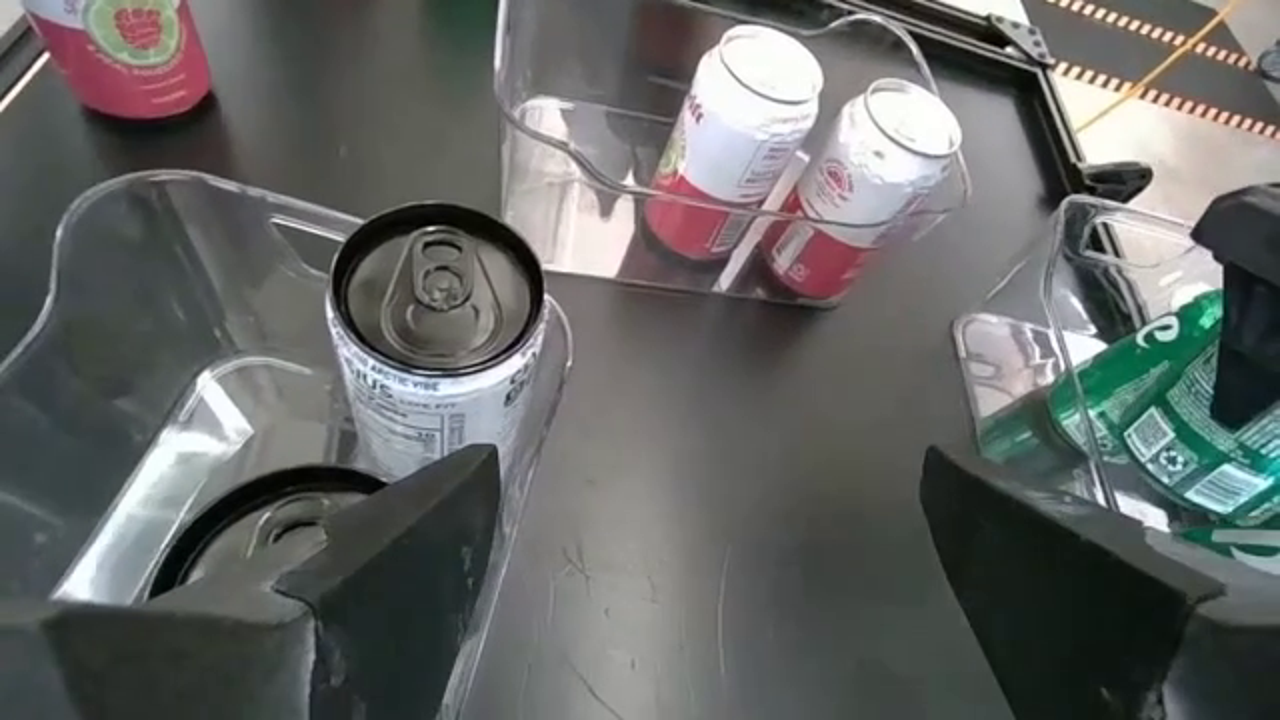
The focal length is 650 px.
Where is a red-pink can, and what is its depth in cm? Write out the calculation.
Pixel: (877, 169)
Edges: (783, 281), (933, 94)
Apparent size = √((933 - 783)² + (281 - 94)²) = 240 px
Real size ≈ 12.9 cm
Depth = focal length · real size / apparent size = 650 · 12.9 / 240 = 34.9 cm
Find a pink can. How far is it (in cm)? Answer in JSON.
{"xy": [127, 51], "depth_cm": 30.8}
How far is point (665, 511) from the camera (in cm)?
32.3
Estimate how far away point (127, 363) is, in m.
0.24
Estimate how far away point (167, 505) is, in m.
0.26
